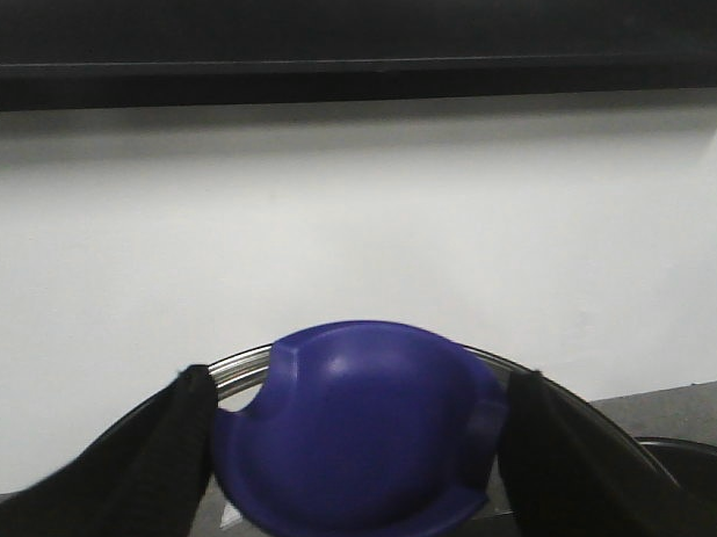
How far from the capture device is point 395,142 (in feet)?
1.291

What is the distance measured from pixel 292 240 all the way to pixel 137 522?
0.339 meters

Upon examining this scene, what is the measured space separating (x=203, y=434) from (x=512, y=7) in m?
0.310

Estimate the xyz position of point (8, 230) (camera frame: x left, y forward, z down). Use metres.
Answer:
(0.217, 0.360, -0.024)

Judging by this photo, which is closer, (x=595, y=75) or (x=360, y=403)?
(x=360, y=403)

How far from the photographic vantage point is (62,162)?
35.0cm

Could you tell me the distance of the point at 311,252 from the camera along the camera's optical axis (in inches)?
16.38

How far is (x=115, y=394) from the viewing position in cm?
43.1

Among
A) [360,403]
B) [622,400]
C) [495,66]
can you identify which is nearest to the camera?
[360,403]

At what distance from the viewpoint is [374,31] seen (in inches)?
12.03

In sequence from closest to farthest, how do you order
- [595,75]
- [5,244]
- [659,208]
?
[595,75], [5,244], [659,208]

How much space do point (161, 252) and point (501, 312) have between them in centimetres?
27.4

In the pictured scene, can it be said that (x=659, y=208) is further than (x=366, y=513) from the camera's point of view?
Yes

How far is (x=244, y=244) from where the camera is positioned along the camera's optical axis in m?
0.401

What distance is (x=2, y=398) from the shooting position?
41.1 centimetres

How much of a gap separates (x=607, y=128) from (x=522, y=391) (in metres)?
0.382

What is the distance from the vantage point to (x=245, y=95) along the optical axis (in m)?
0.298

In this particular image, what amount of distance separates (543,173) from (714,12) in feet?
0.475

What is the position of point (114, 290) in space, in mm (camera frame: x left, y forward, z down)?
(166, 394, 15)

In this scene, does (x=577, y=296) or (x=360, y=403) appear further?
(x=577, y=296)

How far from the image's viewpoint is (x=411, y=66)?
30.7cm

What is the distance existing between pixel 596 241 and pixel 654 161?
7.6 cm

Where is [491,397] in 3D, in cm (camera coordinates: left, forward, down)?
(-2.7, 11.8, 2.6)
